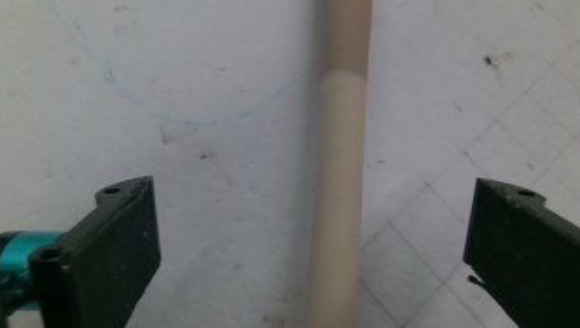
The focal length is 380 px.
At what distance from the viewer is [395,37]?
0.147m

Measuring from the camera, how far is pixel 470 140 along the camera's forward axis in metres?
0.134

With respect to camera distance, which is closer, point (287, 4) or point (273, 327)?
point (273, 327)

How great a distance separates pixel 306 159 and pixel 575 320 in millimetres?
77

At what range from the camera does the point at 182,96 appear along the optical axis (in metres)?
0.124

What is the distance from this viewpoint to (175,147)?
0.117 metres

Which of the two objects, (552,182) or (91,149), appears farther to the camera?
(552,182)

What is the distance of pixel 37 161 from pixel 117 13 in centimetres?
6.0

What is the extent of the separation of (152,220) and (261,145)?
0.045 metres

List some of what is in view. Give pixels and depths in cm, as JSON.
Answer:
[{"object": "handle", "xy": [338, 196], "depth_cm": 11.6}]

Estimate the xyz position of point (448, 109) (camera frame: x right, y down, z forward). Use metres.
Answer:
(0.056, -0.020, 0.138)

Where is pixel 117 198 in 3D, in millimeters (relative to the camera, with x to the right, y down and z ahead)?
(-36, 7, 78)

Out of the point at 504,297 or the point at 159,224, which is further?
the point at 159,224

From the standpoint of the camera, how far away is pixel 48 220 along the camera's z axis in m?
0.103

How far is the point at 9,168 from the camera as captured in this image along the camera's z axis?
106 millimetres

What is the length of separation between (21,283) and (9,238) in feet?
0.038

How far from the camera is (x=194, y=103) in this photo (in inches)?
4.86

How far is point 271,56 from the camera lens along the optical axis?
0.443 ft
